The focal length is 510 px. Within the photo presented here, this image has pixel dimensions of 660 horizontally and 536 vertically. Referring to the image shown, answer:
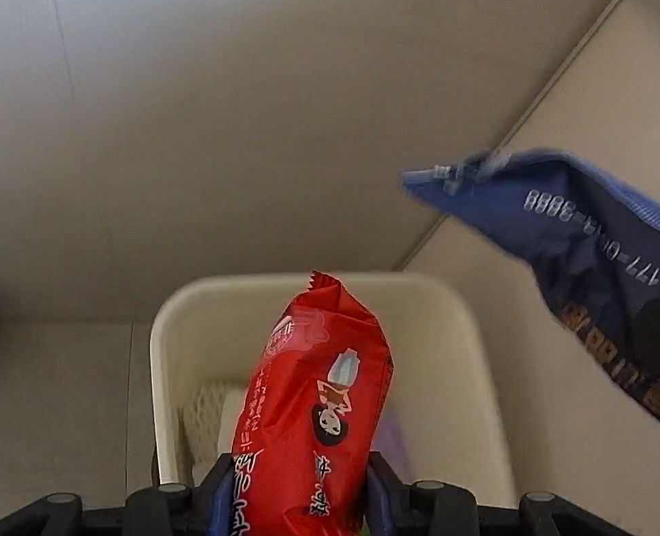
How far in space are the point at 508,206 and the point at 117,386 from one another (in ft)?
2.418

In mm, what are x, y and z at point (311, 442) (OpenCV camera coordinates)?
(-4, 43, 117)

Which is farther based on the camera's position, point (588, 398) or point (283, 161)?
point (283, 161)

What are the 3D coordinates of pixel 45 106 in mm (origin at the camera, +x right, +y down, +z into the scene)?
(-211, -131, 324)

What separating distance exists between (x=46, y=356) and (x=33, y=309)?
0.094 metres

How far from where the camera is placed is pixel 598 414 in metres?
0.286

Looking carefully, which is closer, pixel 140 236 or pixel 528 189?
pixel 528 189

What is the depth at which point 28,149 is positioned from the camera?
1.191ft

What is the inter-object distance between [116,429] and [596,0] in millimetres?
793

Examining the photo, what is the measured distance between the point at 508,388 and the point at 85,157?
406 mm

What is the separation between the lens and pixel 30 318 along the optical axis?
0.701 m

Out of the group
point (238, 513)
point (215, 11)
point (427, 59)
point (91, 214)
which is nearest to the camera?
point (238, 513)

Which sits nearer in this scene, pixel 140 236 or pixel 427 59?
pixel 427 59

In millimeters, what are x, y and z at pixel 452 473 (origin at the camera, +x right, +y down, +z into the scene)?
(95, 152, 347)

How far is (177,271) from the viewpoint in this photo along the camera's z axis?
0.603 metres

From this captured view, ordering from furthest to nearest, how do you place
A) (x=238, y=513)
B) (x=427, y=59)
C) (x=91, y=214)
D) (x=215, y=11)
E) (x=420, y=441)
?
(x=91, y=214) > (x=420, y=441) > (x=427, y=59) > (x=215, y=11) > (x=238, y=513)

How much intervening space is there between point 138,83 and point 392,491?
323 millimetres

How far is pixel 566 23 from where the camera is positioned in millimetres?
289

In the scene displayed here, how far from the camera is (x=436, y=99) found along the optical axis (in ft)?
1.199

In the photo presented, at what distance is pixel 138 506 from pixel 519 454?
349 mm

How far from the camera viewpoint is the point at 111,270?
1.905ft

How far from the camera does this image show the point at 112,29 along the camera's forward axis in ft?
0.908

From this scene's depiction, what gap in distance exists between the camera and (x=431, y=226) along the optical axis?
1.754ft
